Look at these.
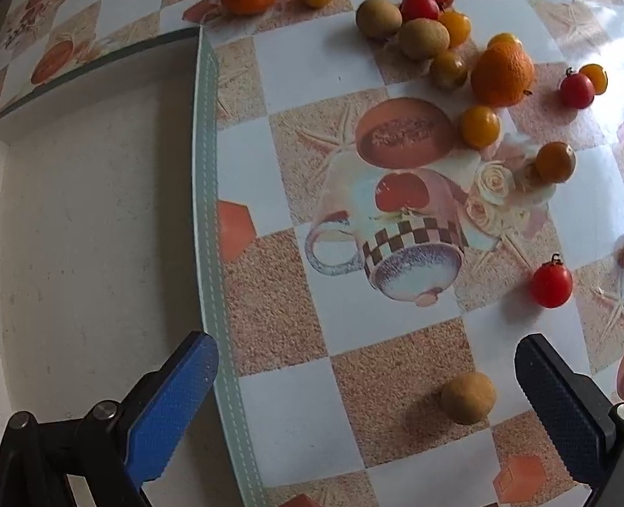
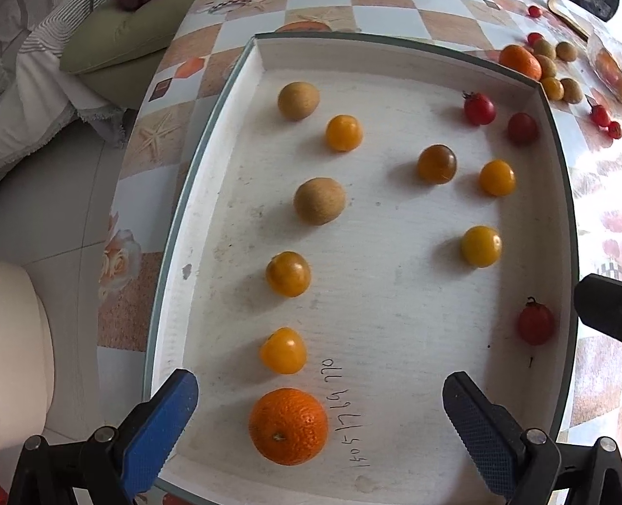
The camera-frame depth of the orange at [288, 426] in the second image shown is 10.6 centimeters.
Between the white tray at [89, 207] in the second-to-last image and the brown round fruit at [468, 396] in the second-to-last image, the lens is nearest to the brown round fruit.
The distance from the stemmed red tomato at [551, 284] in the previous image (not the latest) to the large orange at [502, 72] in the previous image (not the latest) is 10.5 centimeters.
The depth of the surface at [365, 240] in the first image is 16.6 centimeters.
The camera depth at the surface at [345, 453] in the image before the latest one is 15.5 centimeters.
